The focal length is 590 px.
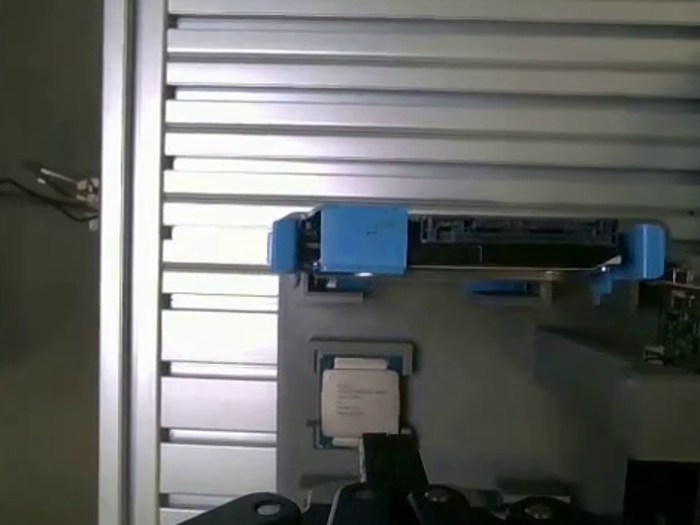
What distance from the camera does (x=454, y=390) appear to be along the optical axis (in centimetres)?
32.8

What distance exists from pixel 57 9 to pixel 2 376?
2.399 ft

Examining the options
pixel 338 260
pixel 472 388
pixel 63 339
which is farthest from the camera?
pixel 63 339

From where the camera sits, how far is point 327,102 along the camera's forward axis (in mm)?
338

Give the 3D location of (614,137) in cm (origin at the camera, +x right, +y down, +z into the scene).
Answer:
(14.8, -7.0, 33.4)

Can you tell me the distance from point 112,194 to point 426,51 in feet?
0.64

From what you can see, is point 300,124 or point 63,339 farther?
point 63,339

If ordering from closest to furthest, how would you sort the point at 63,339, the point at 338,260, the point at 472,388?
the point at 338,260 < the point at 472,388 < the point at 63,339

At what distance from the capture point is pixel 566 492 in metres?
0.33

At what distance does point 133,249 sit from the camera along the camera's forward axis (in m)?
0.34

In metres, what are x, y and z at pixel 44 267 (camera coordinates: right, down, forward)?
(-0.606, 0.010, 1.145)

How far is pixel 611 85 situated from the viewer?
0.33 m

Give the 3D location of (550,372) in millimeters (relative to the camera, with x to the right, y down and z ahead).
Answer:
(101, 56, 298)

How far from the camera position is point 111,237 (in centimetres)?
33.7

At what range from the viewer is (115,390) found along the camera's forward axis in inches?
13.25

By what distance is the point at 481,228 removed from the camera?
180 millimetres

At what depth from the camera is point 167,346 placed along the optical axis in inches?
13.34

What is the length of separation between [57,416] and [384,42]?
43.41 inches

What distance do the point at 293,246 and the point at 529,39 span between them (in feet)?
0.77

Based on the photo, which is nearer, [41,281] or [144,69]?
[144,69]

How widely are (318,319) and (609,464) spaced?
0.18 metres

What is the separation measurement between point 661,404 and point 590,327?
0.453 feet
